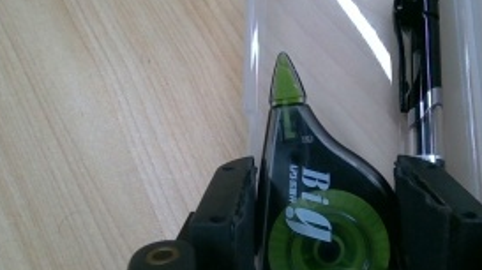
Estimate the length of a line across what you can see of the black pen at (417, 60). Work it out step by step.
Physical size: about 1.4 cm
Opposite edges: (400, 61), (440, 59)
Size in pixels = sqrt((440 - 400)^2 + (61 - 59)^2) = 40 px
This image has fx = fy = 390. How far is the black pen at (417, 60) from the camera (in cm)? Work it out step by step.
Distance = focal length * physical size / size in pixels = 390 * 1.4 / 40 = 13.7 cm
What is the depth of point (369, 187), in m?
0.089
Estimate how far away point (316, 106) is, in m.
0.140
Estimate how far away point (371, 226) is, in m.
0.086
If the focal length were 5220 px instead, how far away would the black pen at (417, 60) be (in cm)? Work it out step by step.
Distance = focal length * physical size / size in pixels = 5220 * 1.4 / 40 = 182.7 cm
